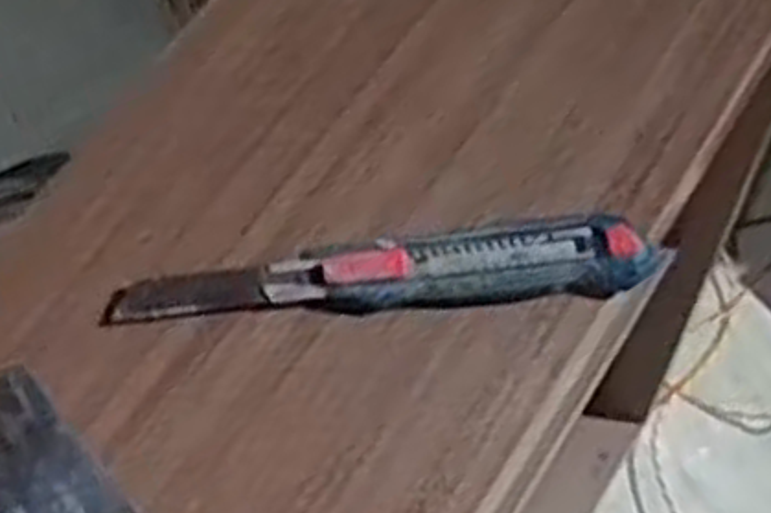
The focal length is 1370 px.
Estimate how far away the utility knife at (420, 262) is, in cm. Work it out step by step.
Edges: (118, 291), (665, 259)
Physical span across the view ~ 23.9 cm
Apparent span = sqrt((665 - 118)**2 + (291 - 259)**2) = 548 px
Depth = focal length * physical span / apparent span = 1370 * 23.9 / 548 = 59.7 cm
